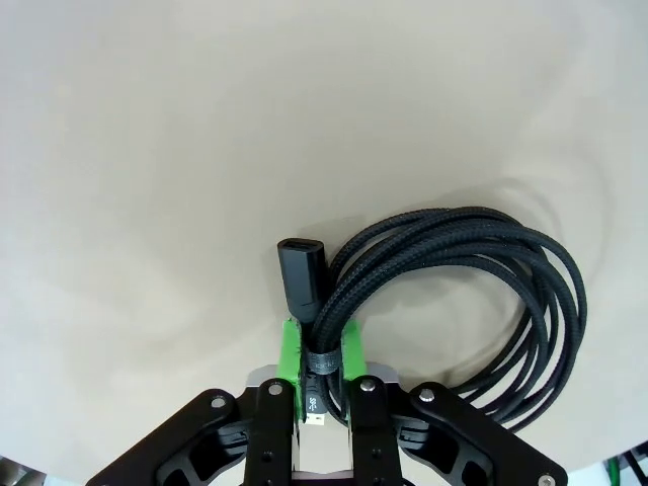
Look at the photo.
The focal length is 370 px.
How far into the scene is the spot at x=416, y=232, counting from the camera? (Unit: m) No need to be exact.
Its depth is about 0.13 m.
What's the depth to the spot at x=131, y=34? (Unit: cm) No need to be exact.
I'd say 11 cm.
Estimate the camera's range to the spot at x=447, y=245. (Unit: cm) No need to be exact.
Looks like 13 cm.
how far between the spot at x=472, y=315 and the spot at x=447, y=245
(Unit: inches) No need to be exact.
They're about 2 in apart.
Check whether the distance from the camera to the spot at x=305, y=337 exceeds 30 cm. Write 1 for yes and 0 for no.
0
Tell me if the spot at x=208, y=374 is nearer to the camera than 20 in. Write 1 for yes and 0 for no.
1
